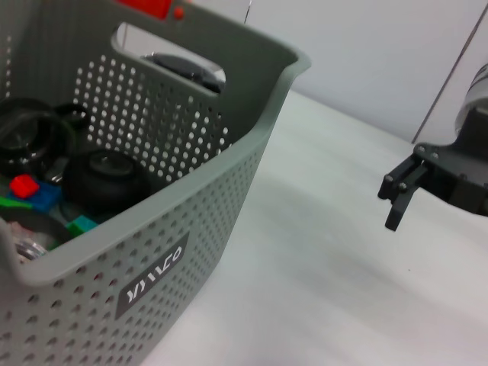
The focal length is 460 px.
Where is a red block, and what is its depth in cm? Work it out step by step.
Pixel: (24, 187)
Opposite edges: (15, 195), (32, 178)
Span in the image = √((32 − 15)² + (195 − 178)²) = 24 px
Real span ≈ 1.9 cm
Distance = focal length × real span ÷ span in the image = 460 × 1.9 ÷ 24 = 36.4 cm
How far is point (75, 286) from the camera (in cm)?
16.9
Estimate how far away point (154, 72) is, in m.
0.407
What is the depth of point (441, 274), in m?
0.502
